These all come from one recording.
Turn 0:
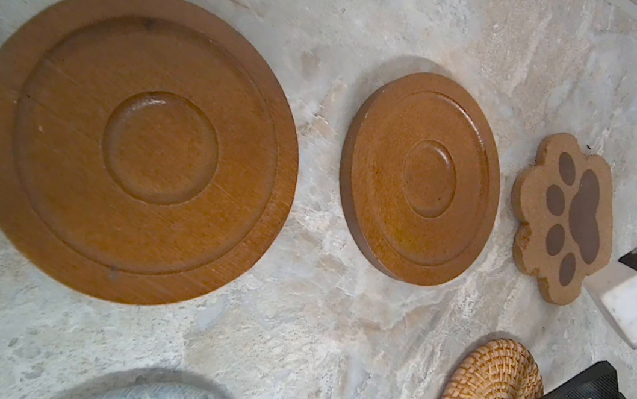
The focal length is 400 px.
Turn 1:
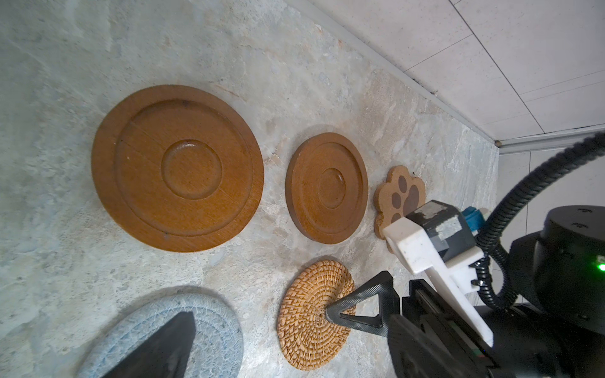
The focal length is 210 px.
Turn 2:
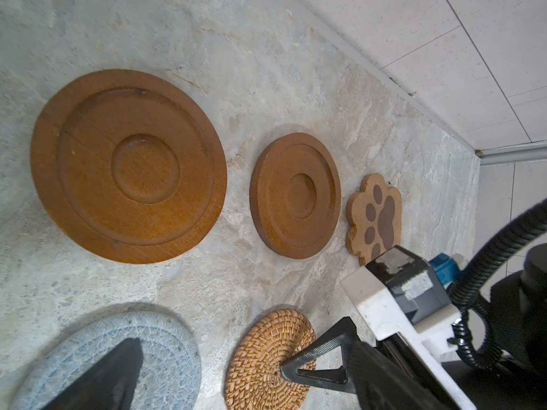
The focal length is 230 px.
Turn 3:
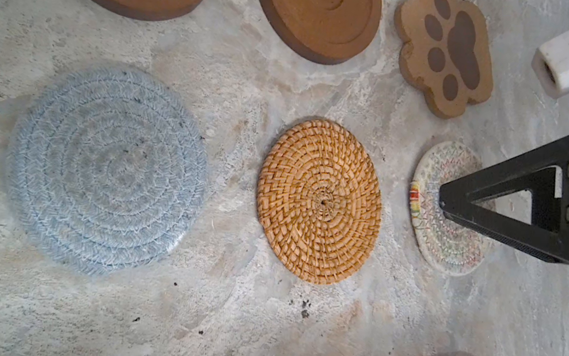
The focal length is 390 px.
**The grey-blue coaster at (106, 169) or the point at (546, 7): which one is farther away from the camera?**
point at (546, 7)

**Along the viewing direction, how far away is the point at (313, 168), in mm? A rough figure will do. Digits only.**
278

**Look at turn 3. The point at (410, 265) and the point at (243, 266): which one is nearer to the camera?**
point at (243, 266)

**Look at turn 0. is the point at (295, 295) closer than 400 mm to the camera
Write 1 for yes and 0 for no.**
1

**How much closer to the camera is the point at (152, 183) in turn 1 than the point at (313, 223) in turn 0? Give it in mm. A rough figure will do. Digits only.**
60

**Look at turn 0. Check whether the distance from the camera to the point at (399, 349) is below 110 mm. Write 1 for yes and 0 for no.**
0

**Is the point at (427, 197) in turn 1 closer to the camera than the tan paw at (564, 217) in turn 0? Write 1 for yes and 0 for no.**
0

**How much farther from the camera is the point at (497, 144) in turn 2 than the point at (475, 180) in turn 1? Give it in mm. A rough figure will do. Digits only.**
127

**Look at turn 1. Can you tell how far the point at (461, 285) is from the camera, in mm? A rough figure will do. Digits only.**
155

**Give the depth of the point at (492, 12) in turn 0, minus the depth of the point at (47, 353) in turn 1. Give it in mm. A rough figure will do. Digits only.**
134

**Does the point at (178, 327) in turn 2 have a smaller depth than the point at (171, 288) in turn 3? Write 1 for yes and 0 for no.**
1

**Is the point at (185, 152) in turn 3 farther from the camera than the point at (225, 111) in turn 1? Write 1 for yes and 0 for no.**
1

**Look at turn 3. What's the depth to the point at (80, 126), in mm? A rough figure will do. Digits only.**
195

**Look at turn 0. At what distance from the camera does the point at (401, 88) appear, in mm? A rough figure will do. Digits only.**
211

